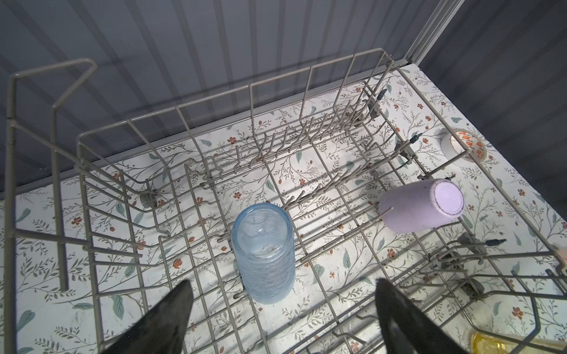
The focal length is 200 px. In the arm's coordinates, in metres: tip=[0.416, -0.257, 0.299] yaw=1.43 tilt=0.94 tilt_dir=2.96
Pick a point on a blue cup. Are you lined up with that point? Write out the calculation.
Blue cup: at (263, 254)
Where the gripper would land if it went straight down: (273, 289)
Error right in the picture ≈ -0.012 m
Error up in the picture ≈ 0.029 m
Picture right, in the arm's axes = (cos(yaw), sin(yaw)) = (cos(1.43), sin(1.43)) = (0.140, 0.990)
Picture up, in the arm's axes = (-sin(yaw), cos(yaw)) = (-0.990, 0.140)
Move = error right × picture right + error up × picture up = -0.012 × (0.140, 0.990) + 0.029 × (-0.990, 0.140) = (-0.030, -0.008) m
New position = tip + move = (0.416, -0.257) + (-0.030, -0.008) = (0.386, -0.265) m
Length of the move = √((-0.030)² + (-0.008)²) = 0.031 m
Lined up (within 0.02 m)? 0.031 ≥ 0.02, so no
